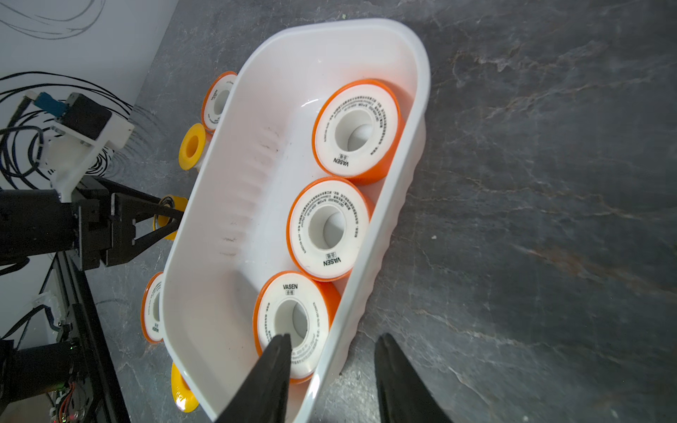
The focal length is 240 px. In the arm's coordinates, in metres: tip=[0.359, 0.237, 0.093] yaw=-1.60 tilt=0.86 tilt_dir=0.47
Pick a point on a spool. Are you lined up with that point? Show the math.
Spool: pixel (358, 127)
Where the gripper would land if lowered vertically: (391, 317)
Offset right in the picture ≈ -0.012 m
Offset up in the picture ≈ 0.130 m
Picture right, in the arm's axes = (cos(yaw), sin(yaw)) = (cos(-1.60), sin(-1.60)) = (-0.029, -1.000)
Picture up, in the arm's axes = (-sin(yaw), cos(yaw)) = (1.000, -0.029)
Move = offset right * picture right + offset up * picture up = -0.012 * (-0.029, -1.000) + 0.130 * (1.000, -0.029) = (0.130, 0.008) m
New position = tip + move = (0.359, 0.237) + (0.130, 0.008) = (0.489, 0.245) m
Length of the move = sqrt(0.130^2 + 0.008^2) = 0.130 m
Lined up (within 0.02 m)? 0.130 >= 0.02, so no
